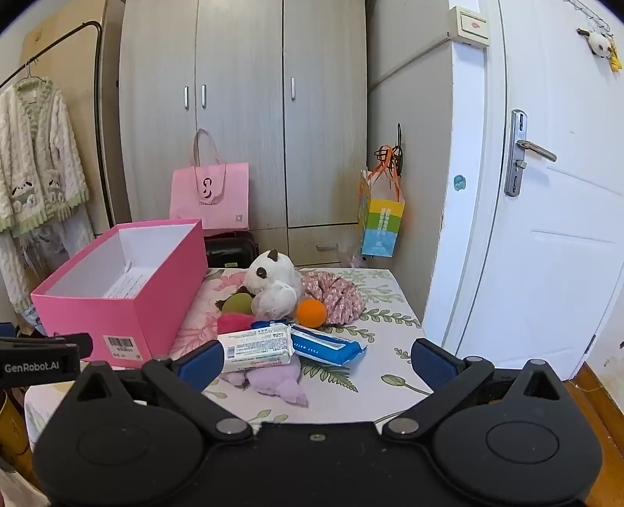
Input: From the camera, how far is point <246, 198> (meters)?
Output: Approximately 1.017 meters
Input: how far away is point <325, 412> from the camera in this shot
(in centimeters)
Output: Approximately 28.1 centimeters
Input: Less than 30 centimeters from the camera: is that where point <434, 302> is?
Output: No
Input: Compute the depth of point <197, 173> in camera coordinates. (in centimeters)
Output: Approximately 99.9 centimeters
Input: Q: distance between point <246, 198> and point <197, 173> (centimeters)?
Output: Approximately 22.7 centimeters
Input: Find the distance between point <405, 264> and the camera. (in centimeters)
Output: Approximately 86.3 centimeters
